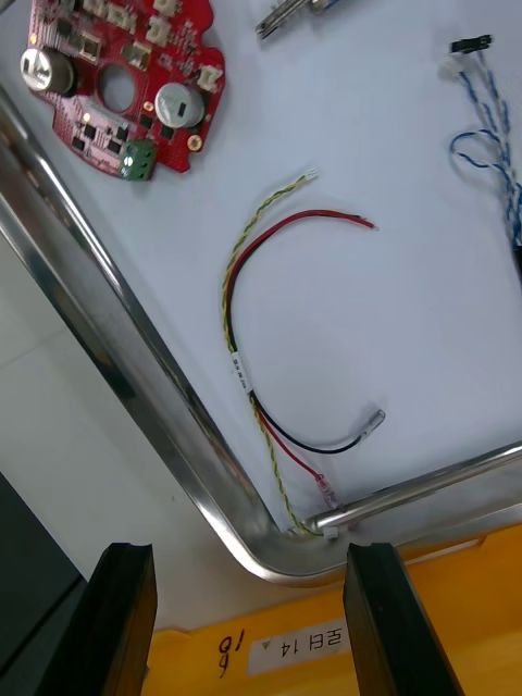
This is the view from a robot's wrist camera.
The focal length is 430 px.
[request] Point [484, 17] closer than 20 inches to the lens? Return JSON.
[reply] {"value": true}
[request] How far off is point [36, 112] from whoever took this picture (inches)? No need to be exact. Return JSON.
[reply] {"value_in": 8}
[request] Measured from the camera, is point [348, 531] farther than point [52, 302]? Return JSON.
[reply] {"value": true}
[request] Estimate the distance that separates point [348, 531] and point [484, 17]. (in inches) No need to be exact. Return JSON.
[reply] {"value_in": 10}
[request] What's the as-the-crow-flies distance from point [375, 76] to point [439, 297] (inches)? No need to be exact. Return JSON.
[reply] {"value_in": 4}
